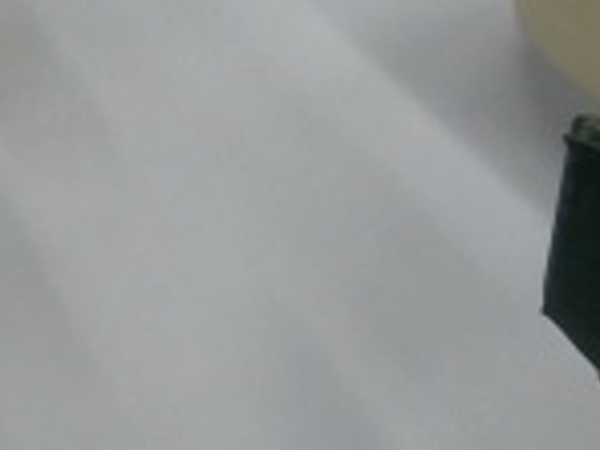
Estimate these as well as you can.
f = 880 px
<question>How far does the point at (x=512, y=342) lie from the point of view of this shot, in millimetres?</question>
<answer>About 192 millimetres from the camera.</answer>
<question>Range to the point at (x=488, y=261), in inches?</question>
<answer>Approximately 8.0 inches.</answer>
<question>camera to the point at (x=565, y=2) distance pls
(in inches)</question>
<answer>I'd estimate 7.8 inches.</answer>
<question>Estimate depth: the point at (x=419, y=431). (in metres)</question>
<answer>The camera is 0.185 metres from the point at (x=419, y=431).</answer>
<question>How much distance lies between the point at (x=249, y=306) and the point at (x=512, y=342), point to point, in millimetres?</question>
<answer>About 58 millimetres apart.</answer>
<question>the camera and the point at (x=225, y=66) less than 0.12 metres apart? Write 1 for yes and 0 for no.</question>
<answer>0</answer>
